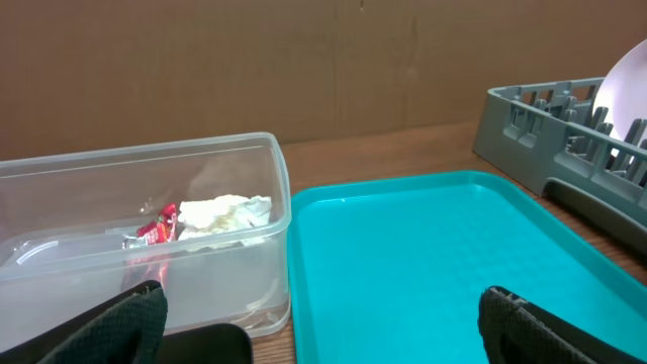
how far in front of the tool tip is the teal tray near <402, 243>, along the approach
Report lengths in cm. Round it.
About 23 centimeters.
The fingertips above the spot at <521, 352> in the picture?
Yes.
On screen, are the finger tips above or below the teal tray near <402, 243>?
The finger tips appear below the teal tray near <402, 243> in the frame.
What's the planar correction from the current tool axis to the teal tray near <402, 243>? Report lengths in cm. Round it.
Move the gripper 9 centimeters to the right and 15 centimeters down.
